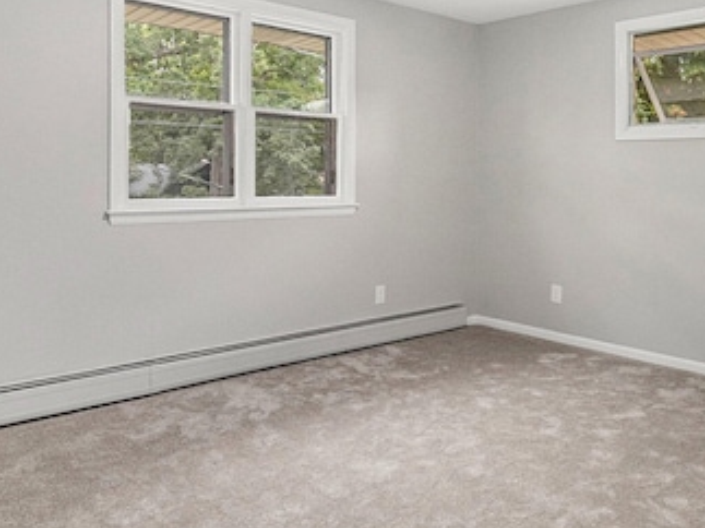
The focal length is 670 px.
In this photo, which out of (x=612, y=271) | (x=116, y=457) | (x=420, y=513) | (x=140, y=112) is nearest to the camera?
(x=420, y=513)

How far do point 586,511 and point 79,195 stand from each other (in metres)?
2.72

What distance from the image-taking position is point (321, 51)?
4.51m

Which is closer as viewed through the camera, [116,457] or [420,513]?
[420,513]

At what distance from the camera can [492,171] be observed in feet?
17.5

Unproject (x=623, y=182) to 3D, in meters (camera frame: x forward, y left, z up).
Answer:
(4.52, -1.85, 0.57)

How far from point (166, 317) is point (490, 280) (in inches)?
106

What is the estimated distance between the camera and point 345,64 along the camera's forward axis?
4538 mm

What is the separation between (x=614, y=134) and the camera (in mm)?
4519

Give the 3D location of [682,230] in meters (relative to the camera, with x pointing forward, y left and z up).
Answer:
(4.26, -2.11, 0.23)

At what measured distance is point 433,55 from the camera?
5057 millimetres

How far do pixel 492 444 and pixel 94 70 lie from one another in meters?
2.69

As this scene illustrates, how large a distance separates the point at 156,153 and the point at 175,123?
0.70ft

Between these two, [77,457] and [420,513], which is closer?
[420,513]

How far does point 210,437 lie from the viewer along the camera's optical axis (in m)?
3.18

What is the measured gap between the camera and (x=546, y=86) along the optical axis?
16.0 ft

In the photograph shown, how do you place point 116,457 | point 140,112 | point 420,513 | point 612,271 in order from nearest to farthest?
1. point 420,513
2. point 116,457
3. point 140,112
4. point 612,271

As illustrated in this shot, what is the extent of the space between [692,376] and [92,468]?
339 cm

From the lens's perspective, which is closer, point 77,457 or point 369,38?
point 77,457

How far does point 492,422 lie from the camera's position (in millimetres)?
3380

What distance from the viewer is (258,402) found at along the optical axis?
3.65 meters

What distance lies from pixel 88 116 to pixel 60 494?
182 cm

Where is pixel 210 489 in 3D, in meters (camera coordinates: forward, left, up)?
(2.67, 0.53, -0.84)
